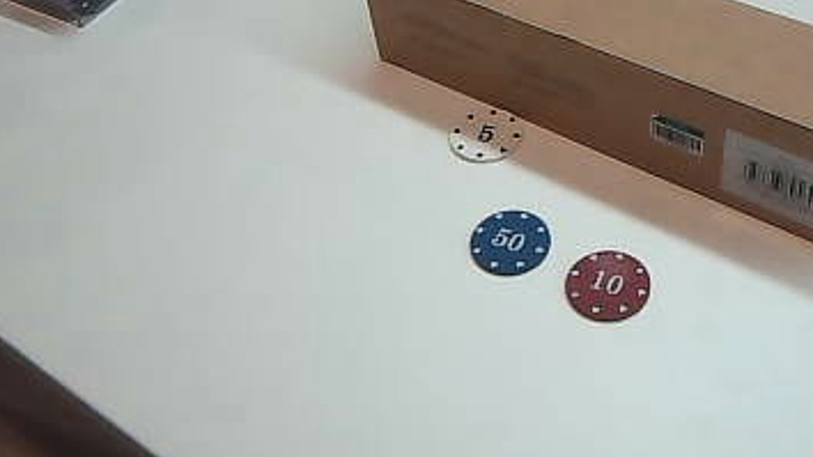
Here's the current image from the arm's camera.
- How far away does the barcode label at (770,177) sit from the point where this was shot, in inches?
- 18.5 inches.
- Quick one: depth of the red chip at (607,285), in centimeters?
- 47.3 centimeters.
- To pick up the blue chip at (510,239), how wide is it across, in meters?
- 0.037 meters.
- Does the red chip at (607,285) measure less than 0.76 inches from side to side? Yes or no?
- No.
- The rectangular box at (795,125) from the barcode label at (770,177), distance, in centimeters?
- 3.6 centimeters.
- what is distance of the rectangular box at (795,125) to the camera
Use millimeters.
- 442 millimeters.
